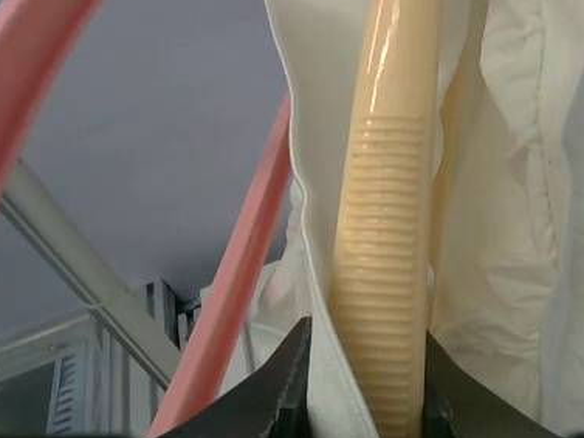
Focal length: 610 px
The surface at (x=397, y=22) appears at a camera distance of 13 cm.
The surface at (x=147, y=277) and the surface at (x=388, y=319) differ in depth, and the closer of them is the surface at (x=388, y=319).
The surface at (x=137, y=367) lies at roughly 63 cm from the camera.
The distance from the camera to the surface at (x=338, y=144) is 14 cm.
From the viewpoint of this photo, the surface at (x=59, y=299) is 70 cm away.
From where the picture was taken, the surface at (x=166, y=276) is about 70 cm away.
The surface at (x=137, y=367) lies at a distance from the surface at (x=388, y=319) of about 57 cm.
